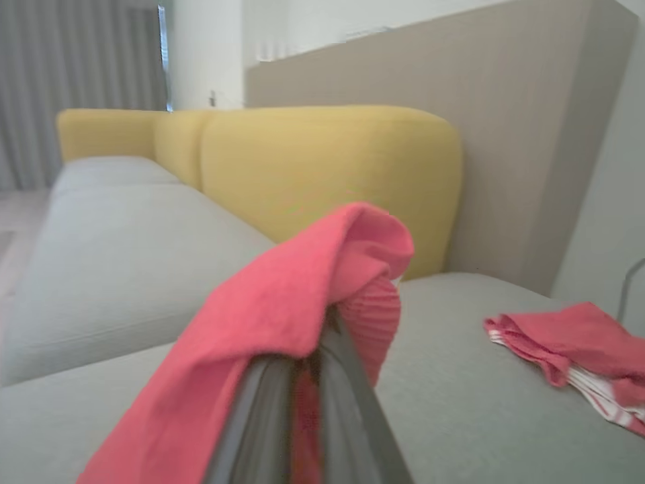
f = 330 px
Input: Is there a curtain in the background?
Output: Yes, a grey one.
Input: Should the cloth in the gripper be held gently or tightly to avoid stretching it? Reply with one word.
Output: Gently
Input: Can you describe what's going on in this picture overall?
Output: A gripper is holding a piece of pinkish-red fabric above a long sofa with grey seats and a yellow back. Another red cloth with white stripes lies on the seat to the right. Behind the sofa are a beige panel and pale walls, with a grey curtain at the far left.
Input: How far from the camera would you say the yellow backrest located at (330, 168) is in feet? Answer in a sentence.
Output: The camera sees the yellow backrest located at (330, 168) at a depth of 2.3 ft.
